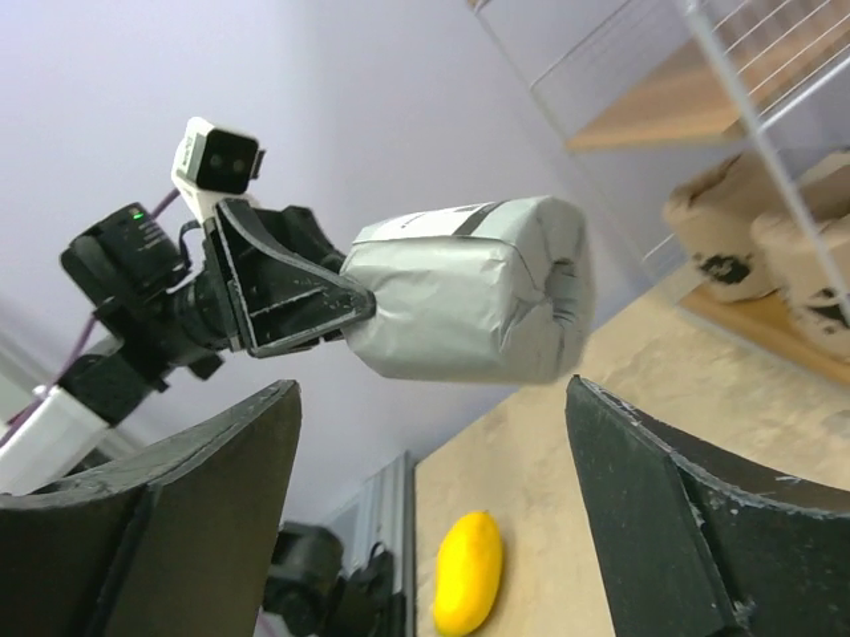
### When packing items in order from the camera's right side to its left side, would the gripper be packed after the tan roll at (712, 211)?
A. yes
B. no
A. yes

### Swinging the camera to the left, is the tan roll lost from view earlier or later than the middle of the current shot?
A. earlier
B. later
A. earlier

### Reading the photo row by row from the top, which of the tan roll or the yellow fruit at (470, 550) would you reach first?
A. the yellow fruit
B. the tan roll
B. the tan roll

